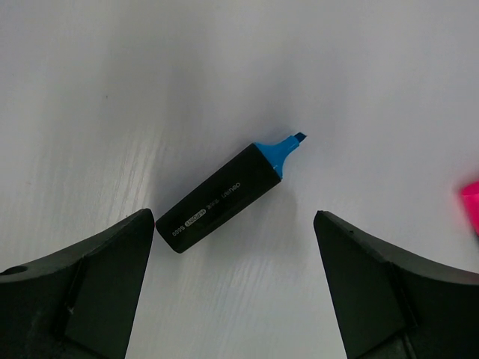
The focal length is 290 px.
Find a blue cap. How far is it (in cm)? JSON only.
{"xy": [277, 152], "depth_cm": 16.3}
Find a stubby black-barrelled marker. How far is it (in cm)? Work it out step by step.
Position in the image: (253, 172)
Edges: (167, 241), (302, 133)
Size in the image = √((302 - 167)² + (241 - 133)²) = 173 px
Physical size ≈ 9.8 cm
Distance = focal length × physical size / size in the image = 290 × 9.8 / 173 = 16.4 cm
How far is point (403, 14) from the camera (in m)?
0.177
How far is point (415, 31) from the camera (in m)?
0.179
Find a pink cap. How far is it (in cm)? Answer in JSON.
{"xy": [466, 196], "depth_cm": 18.4}
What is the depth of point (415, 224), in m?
0.190
